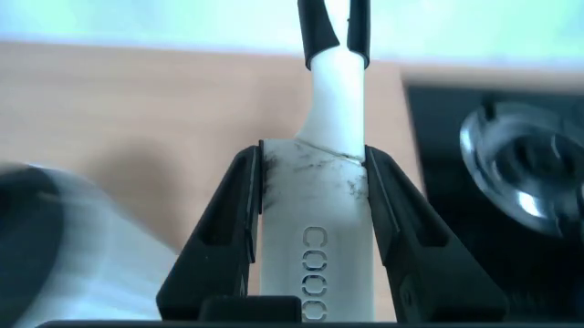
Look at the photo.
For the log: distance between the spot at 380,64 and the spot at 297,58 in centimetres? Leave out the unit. 16.0
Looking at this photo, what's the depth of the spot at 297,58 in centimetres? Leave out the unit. 59.2
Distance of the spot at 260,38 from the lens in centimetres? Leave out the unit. 58.3
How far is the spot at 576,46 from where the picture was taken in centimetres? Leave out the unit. 51.3
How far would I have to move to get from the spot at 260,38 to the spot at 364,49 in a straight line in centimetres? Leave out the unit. 48.6
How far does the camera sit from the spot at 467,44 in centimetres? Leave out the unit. 53.4
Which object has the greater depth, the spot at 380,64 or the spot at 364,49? spot at 380,64
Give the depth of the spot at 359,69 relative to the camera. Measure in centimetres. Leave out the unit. 14.5
